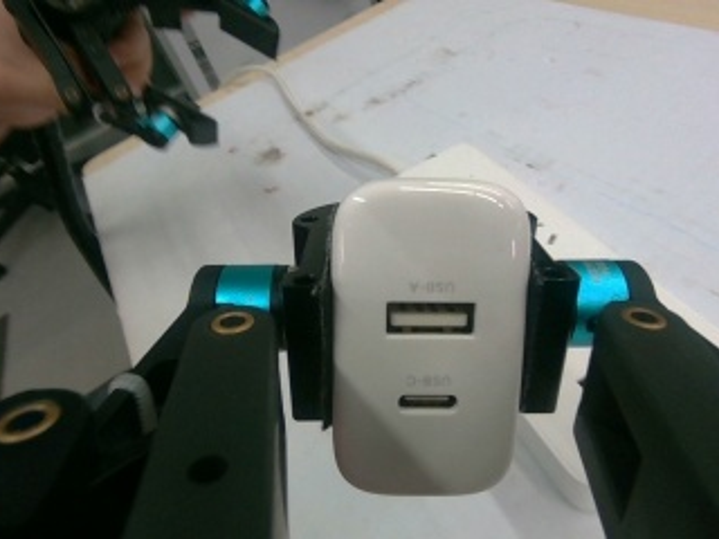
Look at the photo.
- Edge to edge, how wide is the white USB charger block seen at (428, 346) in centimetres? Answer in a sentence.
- The real-world width of the white USB charger block seen at (428, 346) is close to 3.4 cm.
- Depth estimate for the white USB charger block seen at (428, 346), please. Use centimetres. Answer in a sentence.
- Seen from the camera, the white USB charger block seen at (428, 346) lies at a depth of 8.8 cm.
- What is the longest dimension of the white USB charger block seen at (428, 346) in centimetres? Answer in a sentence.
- Taking its longest dimension, the white USB charger block seen at (428, 346) measures about 5.9 cm.
